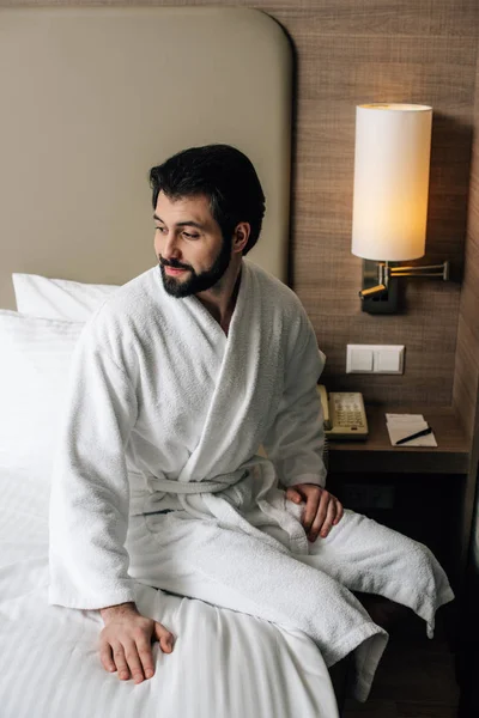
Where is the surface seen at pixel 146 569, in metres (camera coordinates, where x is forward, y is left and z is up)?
(1.77, 0.18, -0.42)

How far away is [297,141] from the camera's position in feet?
7.73

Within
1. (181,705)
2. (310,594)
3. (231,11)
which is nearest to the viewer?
(181,705)

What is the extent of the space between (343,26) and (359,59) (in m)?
0.09

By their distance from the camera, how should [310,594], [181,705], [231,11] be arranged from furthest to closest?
[231,11] > [310,594] > [181,705]

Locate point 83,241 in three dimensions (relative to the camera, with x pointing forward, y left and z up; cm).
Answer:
(245, 43, 32)

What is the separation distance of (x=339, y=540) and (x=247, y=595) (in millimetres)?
298

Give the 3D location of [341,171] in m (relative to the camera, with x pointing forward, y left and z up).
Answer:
(2.37, -0.27, 0.50)

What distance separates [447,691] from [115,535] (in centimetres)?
107

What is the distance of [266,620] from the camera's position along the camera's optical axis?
1658mm

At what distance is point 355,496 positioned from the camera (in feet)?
8.79

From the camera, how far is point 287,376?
2.01m

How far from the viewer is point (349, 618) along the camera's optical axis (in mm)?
1638

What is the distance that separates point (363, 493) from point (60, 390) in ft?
3.33

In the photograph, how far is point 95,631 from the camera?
1610 millimetres

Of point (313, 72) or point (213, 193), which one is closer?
point (213, 193)

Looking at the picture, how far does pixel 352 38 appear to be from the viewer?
227 cm

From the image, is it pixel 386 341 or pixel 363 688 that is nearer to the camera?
pixel 363 688

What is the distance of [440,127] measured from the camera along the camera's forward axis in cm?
232

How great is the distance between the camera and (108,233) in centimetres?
243

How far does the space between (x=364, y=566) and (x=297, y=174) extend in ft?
3.54

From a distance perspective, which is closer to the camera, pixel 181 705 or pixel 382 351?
pixel 181 705

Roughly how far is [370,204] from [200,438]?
0.80m
